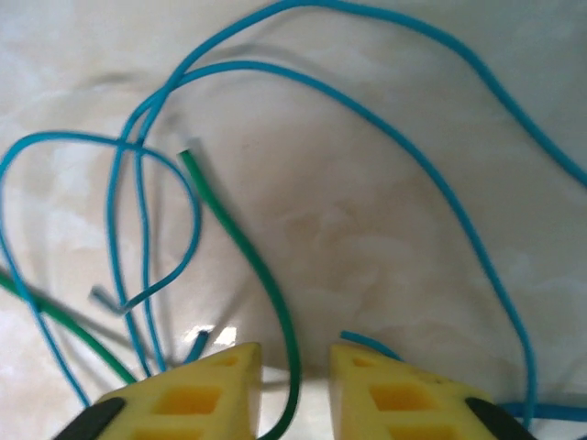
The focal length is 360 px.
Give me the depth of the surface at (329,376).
9.3 centimeters
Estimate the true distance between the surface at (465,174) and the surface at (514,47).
2.5 centimeters
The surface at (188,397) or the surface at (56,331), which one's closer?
the surface at (188,397)
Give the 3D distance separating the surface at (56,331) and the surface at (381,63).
11.8 centimeters
